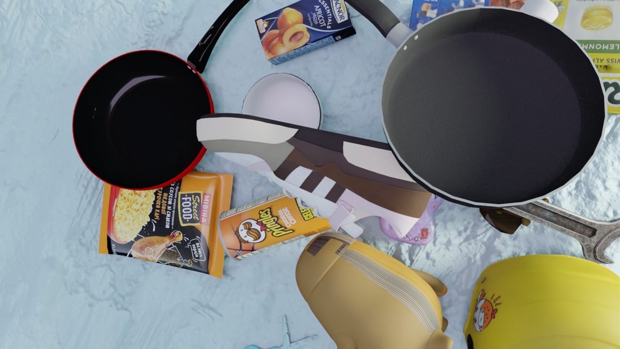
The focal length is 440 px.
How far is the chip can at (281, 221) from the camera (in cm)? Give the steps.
Opposite edges: (227, 252), (327, 218)
Physical span across the view ~ 14.7 cm
Apparent span = sqrt((327 - 227)**2 + (252 - 218)**2) = 106 px
Distance = focal length * physical span / apparent span = 440 * 14.7 / 106 = 61.0 cm
